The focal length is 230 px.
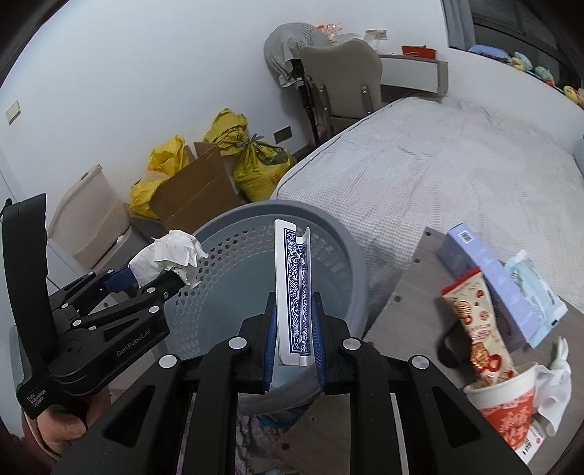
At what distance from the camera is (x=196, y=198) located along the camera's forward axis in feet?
2.991

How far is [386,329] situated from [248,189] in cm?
122.1

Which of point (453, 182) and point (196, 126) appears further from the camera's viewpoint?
point (196, 126)

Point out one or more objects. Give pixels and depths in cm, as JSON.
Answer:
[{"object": "blue-patterned card box", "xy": [294, 292], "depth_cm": 11.5}]

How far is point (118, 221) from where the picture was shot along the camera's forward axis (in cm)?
68.8

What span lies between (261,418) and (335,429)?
37.1 cm

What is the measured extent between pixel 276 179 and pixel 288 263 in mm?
1167

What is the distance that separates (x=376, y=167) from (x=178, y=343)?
567 mm

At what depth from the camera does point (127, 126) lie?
0.736 meters

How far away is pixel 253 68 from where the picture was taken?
1047mm

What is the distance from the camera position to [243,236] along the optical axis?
13.36 inches

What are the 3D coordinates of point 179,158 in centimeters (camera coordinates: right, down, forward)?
(-46.7, -37.4, 78.4)

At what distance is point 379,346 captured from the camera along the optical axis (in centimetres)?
18.6

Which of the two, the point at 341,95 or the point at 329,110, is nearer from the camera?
the point at 341,95

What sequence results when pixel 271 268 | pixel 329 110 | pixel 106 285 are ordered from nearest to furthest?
pixel 106 285 < pixel 271 268 < pixel 329 110

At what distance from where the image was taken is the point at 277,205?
0.987 ft

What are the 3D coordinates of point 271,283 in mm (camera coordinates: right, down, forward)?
(-40, 63, 410)

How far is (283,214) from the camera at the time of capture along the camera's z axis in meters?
0.306
